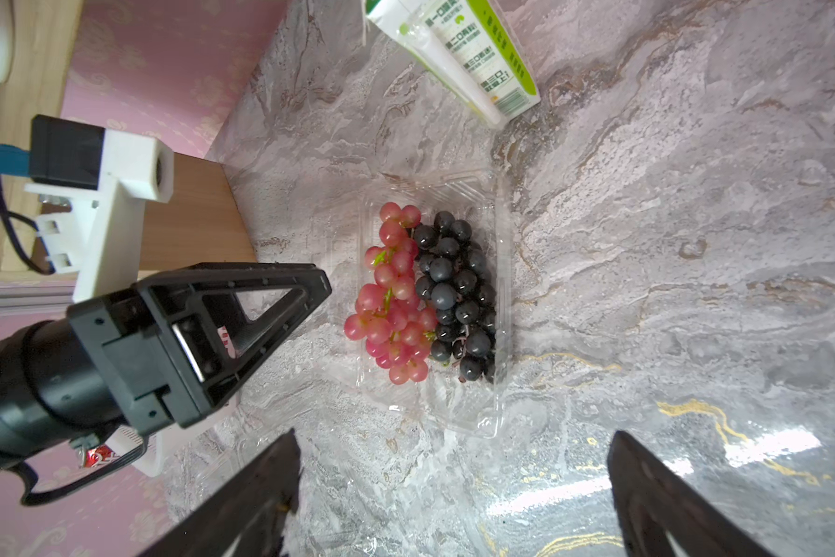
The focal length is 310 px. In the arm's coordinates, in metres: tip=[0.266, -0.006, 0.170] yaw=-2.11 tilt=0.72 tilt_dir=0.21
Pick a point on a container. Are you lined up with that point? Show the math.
Container: at (465, 408)
Spot straight below the gripper: (562, 352)
Gap right in the image ≈ -0.084 m
Gap up in the image ≈ -0.055 m
Image right, in the arm's axes = (cos(yaw), sin(yaw)) = (cos(-2.11), sin(-2.11)) = (-0.513, -0.858)
Image up, in the arm's axes = (-sin(yaw), cos(yaw)) = (0.858, -0.513)
Move = gap right * image right + gap up * image up = -0.084 * (-0.513, -0.858) + (-0.055) * (0.858, -0.513) = (-0.004, 0.100) m
Goal = tip + move = (0.266, -0.006) + (-0.004, 0.100) = (0.262, 0.094) m
Length of the move = sqrt((-0.004)^2 + 0.100^2) = 0.100 m
Lined up (within 0.02 m)? 0.100 >= 0.02, so no
